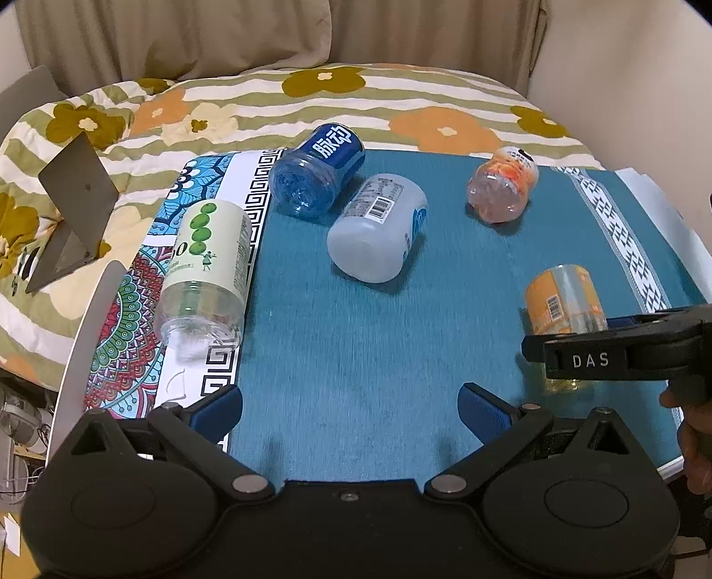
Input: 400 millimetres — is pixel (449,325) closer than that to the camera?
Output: yes
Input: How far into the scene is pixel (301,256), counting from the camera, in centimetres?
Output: 28.4 centimetres
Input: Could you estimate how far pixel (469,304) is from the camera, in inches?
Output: 10.2 inches
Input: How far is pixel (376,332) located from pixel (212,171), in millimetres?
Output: 283 millimetres
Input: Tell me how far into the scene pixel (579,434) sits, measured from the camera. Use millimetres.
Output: 70 millimetres
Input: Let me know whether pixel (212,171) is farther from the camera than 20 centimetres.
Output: yes
